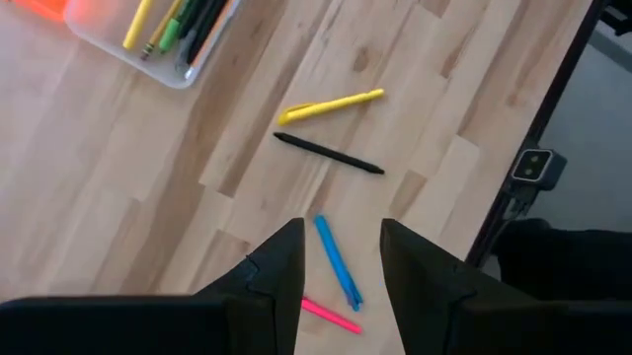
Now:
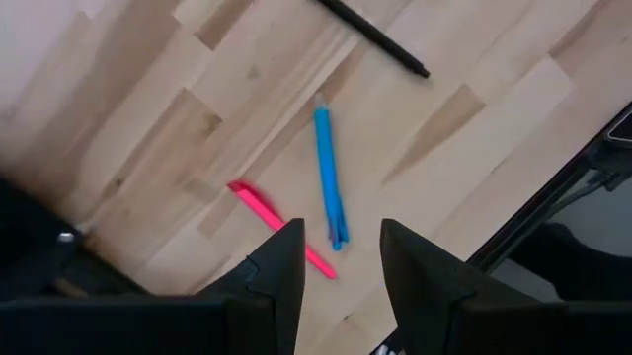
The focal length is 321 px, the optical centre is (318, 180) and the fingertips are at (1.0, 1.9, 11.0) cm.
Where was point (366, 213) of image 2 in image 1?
[370, 277]
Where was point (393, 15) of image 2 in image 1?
[348, 142]
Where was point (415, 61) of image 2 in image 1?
[372, 166]
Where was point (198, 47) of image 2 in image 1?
[222, 199]
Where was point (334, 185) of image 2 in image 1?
[341, 264]
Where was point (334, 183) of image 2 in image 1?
[341, 263]
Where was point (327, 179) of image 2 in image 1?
[335, 262]
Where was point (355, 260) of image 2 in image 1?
[372, 316]
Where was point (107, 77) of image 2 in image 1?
[160, 238]
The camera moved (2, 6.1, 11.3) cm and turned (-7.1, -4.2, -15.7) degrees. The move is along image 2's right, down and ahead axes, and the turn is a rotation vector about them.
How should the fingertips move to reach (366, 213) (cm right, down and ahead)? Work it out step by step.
Match in image 1: (370, 277)
Lens distortion: small
Without the rotation = (370, 277) rotated by (7.1, 4.2, 15.7) degrees = (370, 250)
Parallax in y = 250 − 213 = 37 px
Pixels from centre = 250 − 180 = 70 px
Depth = (focal length × move down − pixels from centre × move ahead) / parallax = (321 × 6.1 − 70 × 11.3) / 37 = (1958.1 − 791) / 37 = 1167.1 / 37 = 31.5 cm
Right of the camera = (x − centre x) × depth / focal length = (366 − 318) × 31.5 / 321 = 4.7 cm
Down from the camera = (y − centre y) × depth / focal length = (213 − 180) × 31.5 / 321 = 3.2 cm
Offset = (right, down, depth) − fingertips = (4.7, 3.2, 31.5) − (1.0, 1.9, 11.0) = (3.7, 1.3, 20.5) cm
Would the fingertips close on that exact spot? no
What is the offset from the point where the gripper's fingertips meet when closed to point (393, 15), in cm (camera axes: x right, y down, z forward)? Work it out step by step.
Match in image 1: (348, 142)
Lens distortion: small
Without the rotation = (348, 142) rotated by (7.1, 4.2, 15.7) degrees = (388, 114)
Parallax in y = 114 − 15 = 99 px
Pixels from centre = 114 − 180 = -66 px
Depth = (focal length × move down − pixels from centre × move ahead) / parallax = (321 × 6.1 − (-66) × 11.3) / 99 = (1958.1 − (-745.8)) / 99 = 2703.9 / 99 = 27.3 cm
Right of the camera ≈ 6.5 cm
Down from the camera ≈ -14.1 cm
Offset = (right, down, depth) − fingertips = (6.5, -14.1, 27.3) − (1.0, 1.9, 11.0) = (5.5, -16.0, 16.3) cm
Would the fingertips close on that exact spot? no
